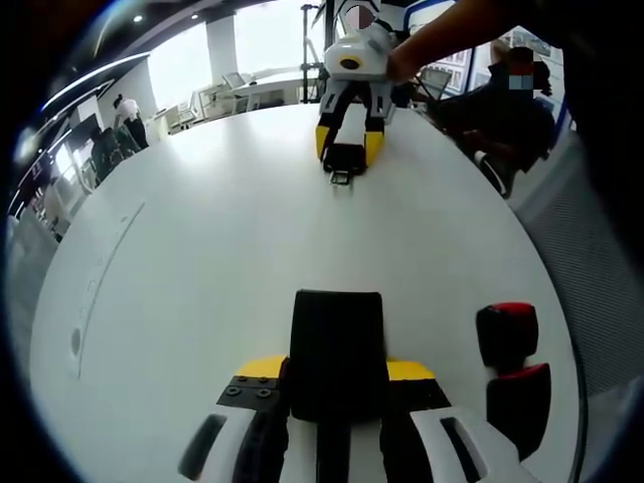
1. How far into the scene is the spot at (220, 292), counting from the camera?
The spot at (220, 292) appears at a camera distance of 15.6cm.
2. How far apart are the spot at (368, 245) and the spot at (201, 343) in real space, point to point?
Straight-line distance, the spot at (368, 245) to the spot at (201, 343): 16.1cm.
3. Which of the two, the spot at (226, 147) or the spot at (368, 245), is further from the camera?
Depth comparison of the spot at (226, 147) and the spot at (368, 245): the farther is the spot at (226, 147).
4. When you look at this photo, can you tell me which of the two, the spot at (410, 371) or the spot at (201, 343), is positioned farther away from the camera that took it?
Between the spot at (410, 371) and the spot at (201, 343), the more distant from the lens is the spot at (201, 343).
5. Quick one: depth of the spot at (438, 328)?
The z-distance from the camera to the spot at (438, 328) is 13.7cm.
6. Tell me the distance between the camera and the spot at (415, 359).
The image puts the spot at (415, 359) at a depth of 12.5cm.
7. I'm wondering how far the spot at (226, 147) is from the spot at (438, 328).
As the crow flies, the spot at (438, 328) to the spot at (226, 147) is 43.2cm.
